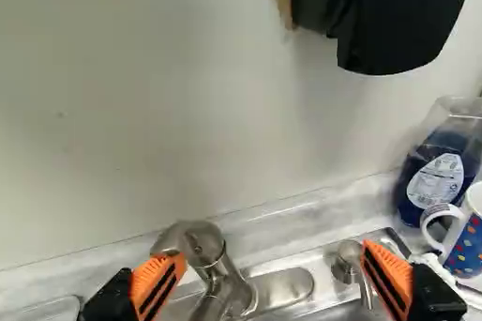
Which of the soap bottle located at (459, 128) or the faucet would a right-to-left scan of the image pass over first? the soap bottle
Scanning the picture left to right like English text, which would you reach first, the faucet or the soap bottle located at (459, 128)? the faucet
